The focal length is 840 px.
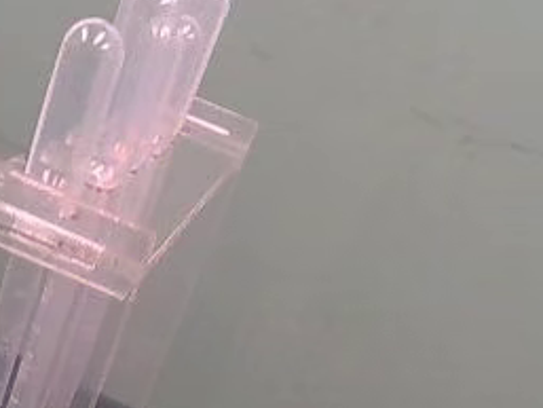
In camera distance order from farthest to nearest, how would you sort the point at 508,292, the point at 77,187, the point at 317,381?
the point at 317,381 → the point at 508,292 → the point at 77,187

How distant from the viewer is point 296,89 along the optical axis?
74.6 centimetres

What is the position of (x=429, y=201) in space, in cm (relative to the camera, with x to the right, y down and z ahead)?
(13.9, -0.1, 75.2)

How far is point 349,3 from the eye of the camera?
2.352 ft

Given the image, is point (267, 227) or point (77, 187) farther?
point (267, 227)

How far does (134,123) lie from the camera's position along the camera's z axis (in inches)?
8.24

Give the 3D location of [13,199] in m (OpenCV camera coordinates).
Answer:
(-0.054, -0.001, 0.171)

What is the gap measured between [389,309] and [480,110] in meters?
0.20

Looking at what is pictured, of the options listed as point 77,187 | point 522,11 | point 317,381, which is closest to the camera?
point 77,187

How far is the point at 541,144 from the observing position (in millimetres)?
720

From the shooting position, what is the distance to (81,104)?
0.593 feet

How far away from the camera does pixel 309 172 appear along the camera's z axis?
0.77 m

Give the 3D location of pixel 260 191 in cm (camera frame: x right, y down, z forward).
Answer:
(-1.1, -1.1, 77.8)

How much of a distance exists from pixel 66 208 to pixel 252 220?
0.62 metres

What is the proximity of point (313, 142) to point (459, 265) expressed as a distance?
0.562ft

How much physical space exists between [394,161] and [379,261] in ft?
0.31

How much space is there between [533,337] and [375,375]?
0.495 feet

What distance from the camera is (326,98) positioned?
74.2cm

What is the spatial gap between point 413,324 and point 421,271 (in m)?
0.05

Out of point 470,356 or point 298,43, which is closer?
point 298,43

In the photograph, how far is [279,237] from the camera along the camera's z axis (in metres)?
0.79

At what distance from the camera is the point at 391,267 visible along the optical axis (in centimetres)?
77.6
